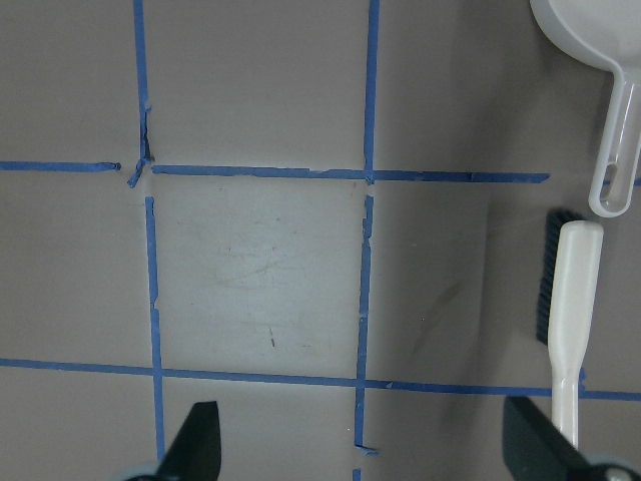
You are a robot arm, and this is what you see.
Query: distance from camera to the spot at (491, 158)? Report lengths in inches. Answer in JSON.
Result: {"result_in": 18.8}
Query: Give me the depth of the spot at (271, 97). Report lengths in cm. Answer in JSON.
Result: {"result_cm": 47.9}
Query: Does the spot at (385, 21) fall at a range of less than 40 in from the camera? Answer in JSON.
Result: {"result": true}
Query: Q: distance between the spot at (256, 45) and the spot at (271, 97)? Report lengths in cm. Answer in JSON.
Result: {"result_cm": 5.3}
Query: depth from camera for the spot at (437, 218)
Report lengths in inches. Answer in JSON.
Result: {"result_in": 19.4}
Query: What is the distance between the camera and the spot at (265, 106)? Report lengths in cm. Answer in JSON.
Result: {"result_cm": 48.2}
